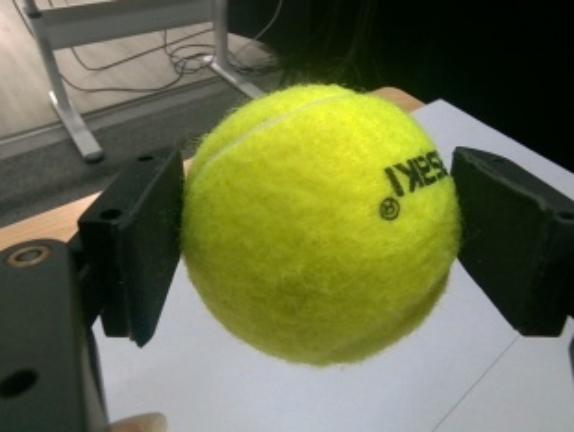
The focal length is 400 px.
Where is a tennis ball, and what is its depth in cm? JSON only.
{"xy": [321, 212], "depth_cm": 8.3}
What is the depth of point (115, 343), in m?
0.311
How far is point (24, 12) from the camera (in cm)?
139.0
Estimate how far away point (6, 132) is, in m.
1.520
